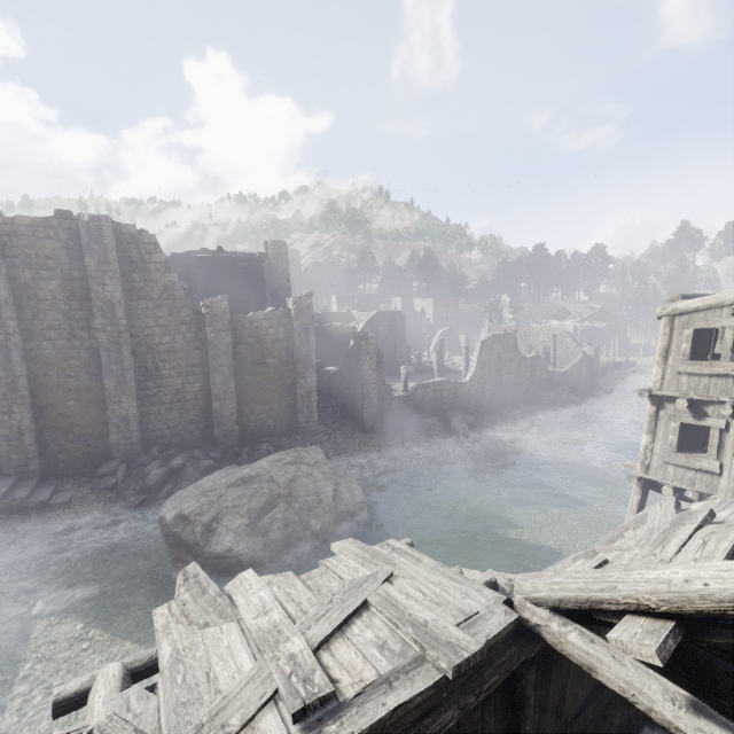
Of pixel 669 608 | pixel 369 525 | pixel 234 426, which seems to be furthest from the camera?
pixel 234 426

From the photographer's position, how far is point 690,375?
35.8 feet

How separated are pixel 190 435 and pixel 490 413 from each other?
24043 millimetres

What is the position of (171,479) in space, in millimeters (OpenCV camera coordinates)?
(-10015, 5786, 18797)

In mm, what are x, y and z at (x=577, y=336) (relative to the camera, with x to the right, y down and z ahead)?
(38564, -5569, 67250)

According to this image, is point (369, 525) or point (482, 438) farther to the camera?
point (482, 438)

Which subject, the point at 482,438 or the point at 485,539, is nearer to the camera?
the point at 485,539

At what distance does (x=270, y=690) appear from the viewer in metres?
3.76

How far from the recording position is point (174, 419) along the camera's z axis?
20750 millimetres

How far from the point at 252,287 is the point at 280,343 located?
1025 cm

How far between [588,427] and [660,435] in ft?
68.5

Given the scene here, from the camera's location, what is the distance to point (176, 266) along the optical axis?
2795 centimetres

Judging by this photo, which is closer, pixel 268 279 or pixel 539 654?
pixel 539 654

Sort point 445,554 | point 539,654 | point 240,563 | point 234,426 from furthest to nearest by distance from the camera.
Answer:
point 234,426, point 445,554, point 240,563, point 539,654

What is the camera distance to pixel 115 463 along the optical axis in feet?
62.6

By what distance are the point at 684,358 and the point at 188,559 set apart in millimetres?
17329

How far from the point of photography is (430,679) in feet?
12.8

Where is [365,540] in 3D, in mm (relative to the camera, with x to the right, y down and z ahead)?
(-75, 7619, 16094)

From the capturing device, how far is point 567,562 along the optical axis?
5.66m

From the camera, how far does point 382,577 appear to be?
5.58 meters

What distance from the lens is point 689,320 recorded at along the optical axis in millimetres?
10750

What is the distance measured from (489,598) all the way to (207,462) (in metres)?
18.0

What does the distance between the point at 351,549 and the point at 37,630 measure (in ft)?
38.5
